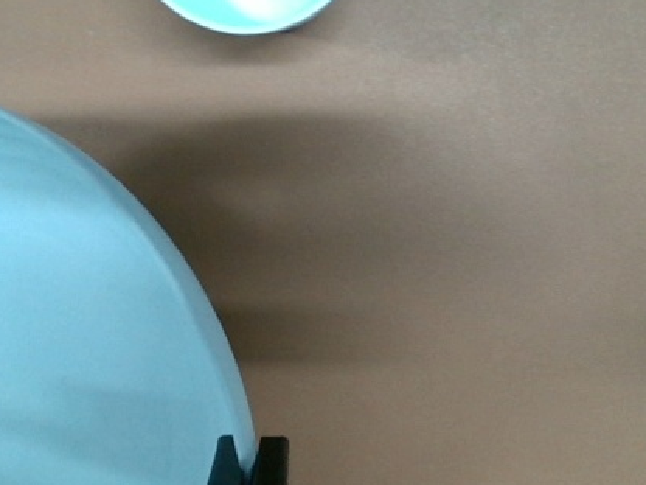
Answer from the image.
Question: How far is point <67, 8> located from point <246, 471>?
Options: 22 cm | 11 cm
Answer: 22 cm

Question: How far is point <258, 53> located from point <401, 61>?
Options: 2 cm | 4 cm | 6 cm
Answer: 6 cm

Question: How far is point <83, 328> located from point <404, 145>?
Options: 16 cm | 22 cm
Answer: 16 cm

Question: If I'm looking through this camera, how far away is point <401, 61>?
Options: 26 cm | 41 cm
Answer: 26 cm

